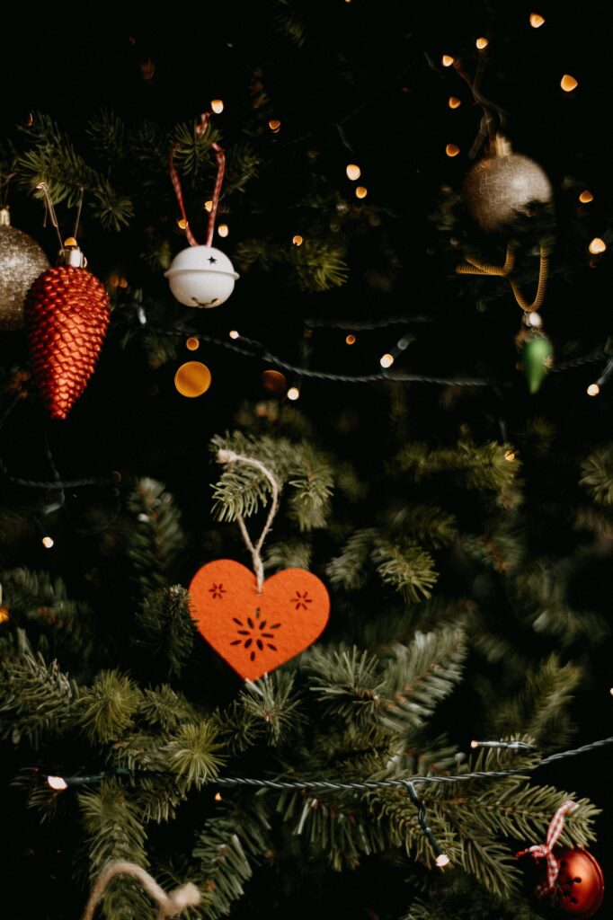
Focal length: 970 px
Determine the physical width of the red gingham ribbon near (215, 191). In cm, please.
2.8
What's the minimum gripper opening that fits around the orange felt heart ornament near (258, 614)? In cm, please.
7.9
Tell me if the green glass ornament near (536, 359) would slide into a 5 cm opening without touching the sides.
Yes
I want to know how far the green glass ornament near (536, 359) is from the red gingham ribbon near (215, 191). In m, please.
0.209
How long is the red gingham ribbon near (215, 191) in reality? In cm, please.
7.6
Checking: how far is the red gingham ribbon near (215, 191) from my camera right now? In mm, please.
558
